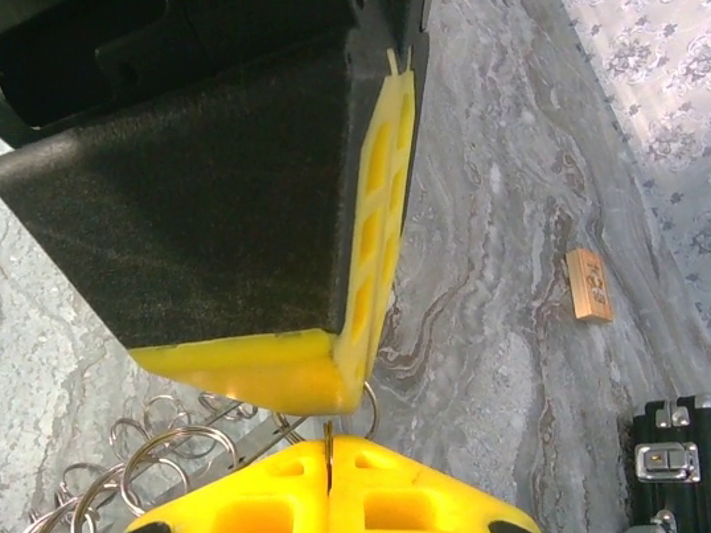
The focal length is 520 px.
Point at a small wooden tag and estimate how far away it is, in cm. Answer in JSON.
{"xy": [587, 273], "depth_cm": 42.7}
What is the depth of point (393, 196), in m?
0.091
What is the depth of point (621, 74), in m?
0.608
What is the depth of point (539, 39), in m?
0.576
